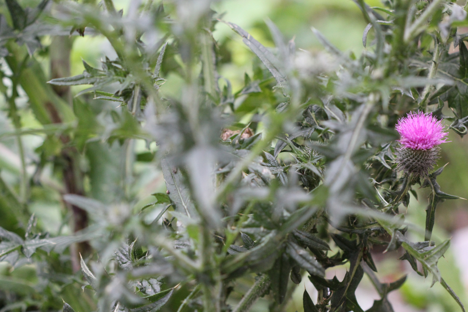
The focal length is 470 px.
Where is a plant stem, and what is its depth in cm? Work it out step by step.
Pixel: (20, 146)
Edge pixels: (13, 83), (25, 202)
Size in the image = sqrt((25 - 13)^2 + (202 - 83)^2) = 120 px
Physical size: about 10.0 cm
Depth = focal length * physical size / size in the image = 470 * 10.0 / 120 = 39.2 cm
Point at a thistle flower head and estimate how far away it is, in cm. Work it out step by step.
Pixel: (419, 143)
Edge pixels: (414, 174), (423, 113)
Size in the image = sqrt((423 - 414)^2 + (174 - 113)^2) = 62 px
Physical size: about 3.4 cm
Depth = focal length * physical size / size in the image = 470 * 3.4 / 62 = 25.8 cm
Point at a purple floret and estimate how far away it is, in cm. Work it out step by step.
Pixel: (420, 131)
Edge pixels: (396, 127), (447, 135)
Size in the image = sqrt((447 - 396)^2 + (135 - 127)^2) = 52 px
Physical size: about 2.9 cm
Depth = focal length * physical size / size in the image = 470 * 2.9 / 52 = 26.2 cm
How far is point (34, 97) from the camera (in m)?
0.402
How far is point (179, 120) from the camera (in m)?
0.175
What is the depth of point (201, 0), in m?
0.171
